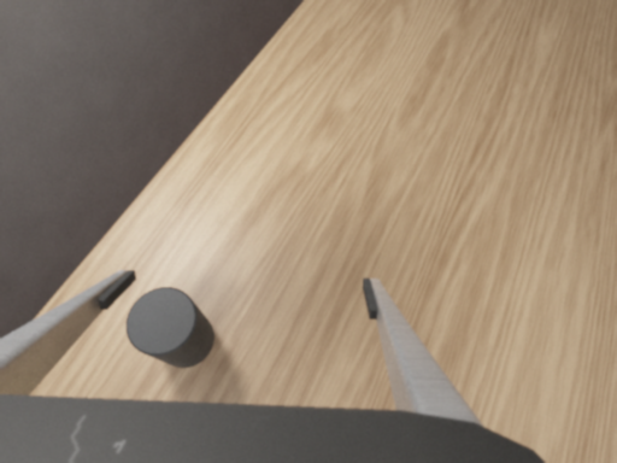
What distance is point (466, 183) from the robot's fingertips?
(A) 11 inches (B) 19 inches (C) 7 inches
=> A
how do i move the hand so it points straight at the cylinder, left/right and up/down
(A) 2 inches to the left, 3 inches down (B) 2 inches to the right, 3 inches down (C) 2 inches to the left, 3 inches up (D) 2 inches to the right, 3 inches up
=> A
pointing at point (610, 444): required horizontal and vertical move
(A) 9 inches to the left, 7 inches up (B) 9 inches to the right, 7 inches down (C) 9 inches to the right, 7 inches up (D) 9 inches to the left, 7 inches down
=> B
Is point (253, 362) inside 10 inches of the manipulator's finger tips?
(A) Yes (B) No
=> A
